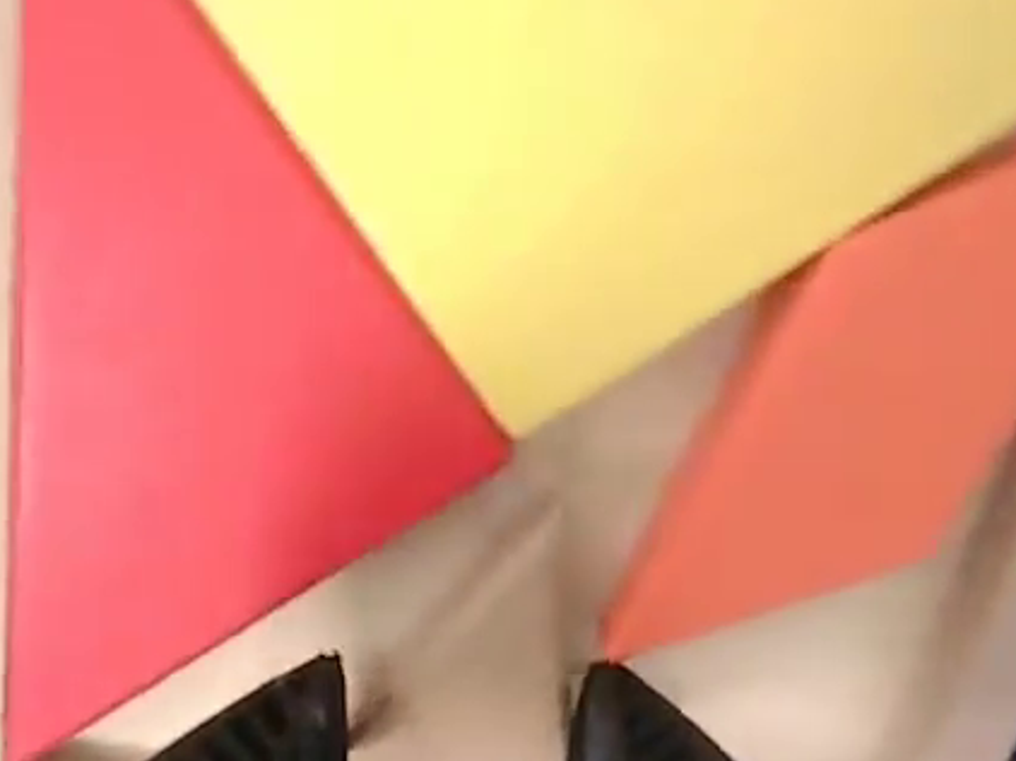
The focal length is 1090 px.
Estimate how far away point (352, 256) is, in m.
0.102
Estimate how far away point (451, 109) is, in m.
0.096
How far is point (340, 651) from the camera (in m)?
0.128
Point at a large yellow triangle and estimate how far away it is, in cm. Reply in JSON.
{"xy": [605, 136], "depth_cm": 9.6}
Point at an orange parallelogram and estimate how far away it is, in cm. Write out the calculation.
Location: (894, 400)
Opposite edges: (777, 292), (1006, 442)
Apparent size = √((1006 − 777)² + (442 − 292)²) = 274 px
True size ≈ 2.8 cm
Depth = focal length × true size ÷ apparent size = 1090 × 2.8 ÷ 274 = 11.1 cm
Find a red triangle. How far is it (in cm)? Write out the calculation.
Location: (193, 374)
Opposite edges: (15, 355), (448, 363)
Apparent size = √((448 − 15)² + (363 − 355)²) = 433 px
True size ≈ 4.3 cm
Depth = focal length × true size ÷ apparent size = 1090 × 4.3 ÷ 433 = 10.8 cm
